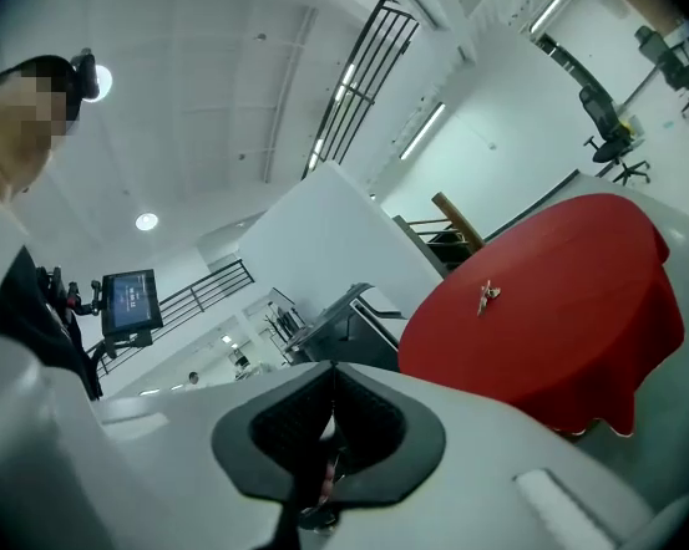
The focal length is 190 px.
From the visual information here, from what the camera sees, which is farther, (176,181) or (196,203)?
(196,203)

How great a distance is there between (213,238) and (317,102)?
17.041 ft

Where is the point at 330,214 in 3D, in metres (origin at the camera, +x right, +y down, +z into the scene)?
(-0.127, -0.571, 1.723)

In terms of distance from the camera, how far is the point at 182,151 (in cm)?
315.6

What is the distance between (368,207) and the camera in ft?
4.776

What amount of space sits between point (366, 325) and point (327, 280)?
1.063 metres

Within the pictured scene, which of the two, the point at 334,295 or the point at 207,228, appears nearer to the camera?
the point at 334,295

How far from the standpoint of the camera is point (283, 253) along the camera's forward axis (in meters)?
2.478

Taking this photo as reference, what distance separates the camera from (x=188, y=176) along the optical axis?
149.57 inches

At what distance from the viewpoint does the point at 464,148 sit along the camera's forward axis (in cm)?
269.3

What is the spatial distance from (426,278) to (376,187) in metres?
3.433

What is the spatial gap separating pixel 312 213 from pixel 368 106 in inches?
82.98

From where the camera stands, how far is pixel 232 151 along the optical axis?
13.782ft

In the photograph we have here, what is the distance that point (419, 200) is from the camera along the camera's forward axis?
377.5cm

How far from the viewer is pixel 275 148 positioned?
5054 mm

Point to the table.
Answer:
[560, 320]

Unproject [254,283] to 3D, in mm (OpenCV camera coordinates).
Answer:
(-2359, 216, 4649)

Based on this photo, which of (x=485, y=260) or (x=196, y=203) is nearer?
(x=485, y=260)
